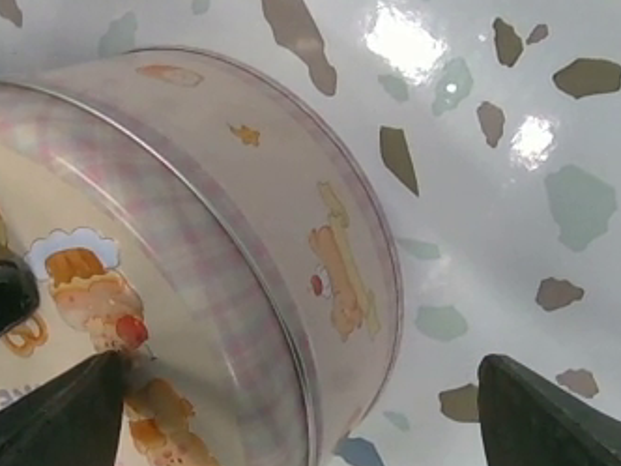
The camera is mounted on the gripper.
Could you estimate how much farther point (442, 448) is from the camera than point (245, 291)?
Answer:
6.8 cm.
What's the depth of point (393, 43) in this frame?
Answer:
17.5 cm.
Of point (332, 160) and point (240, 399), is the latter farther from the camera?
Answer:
No.
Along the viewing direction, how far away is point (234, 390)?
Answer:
13.7 cm.
